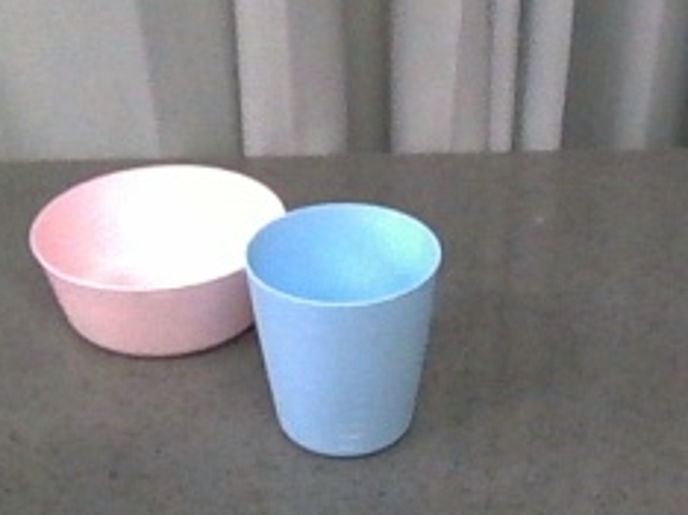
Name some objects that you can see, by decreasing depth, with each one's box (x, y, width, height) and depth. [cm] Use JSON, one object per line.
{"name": "pink bowl", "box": [29, 165, 256, 191], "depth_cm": 60.6}
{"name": "light blue cup", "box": [247, 203, 194, 253], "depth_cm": 50.6}

